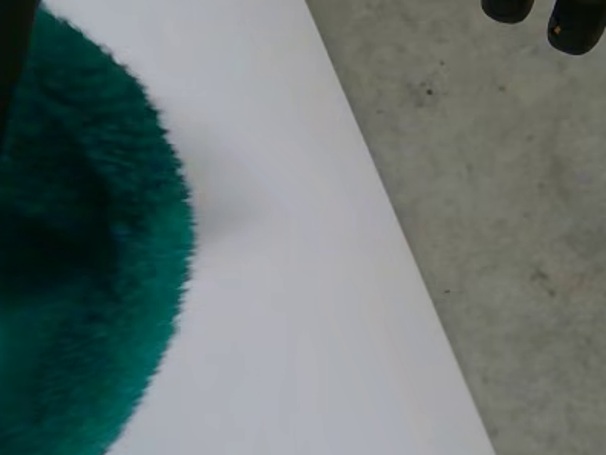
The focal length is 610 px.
(1) Could you estimate how far the point at 361,373 is from the camera, in centimetres? Round it.
Solution: 40 cm, roughly.
(2) How far off is the point at 364,8 from whoever took this picture, in centimetres? Round it.
Solution: Depth: 58 cm.
(3) Estimate the true distance between the point at 117,108 and the point at 364,8. Answer in centimetres. Round it.
Solution: Estimated: 51 cm.
(4) 6.6 cm — is the point at 63,147 closer than that to the camera?
Solution: No
(5) What's the depth of the point at 117,108 in this frame, in centimetres? Round it.
Solution: Somewhere near 11 cm.
(6) Estimate depth: the point at 107,316. Answer in centimetres. Round it.
Solution: It's roughly 12 cm from the lens.
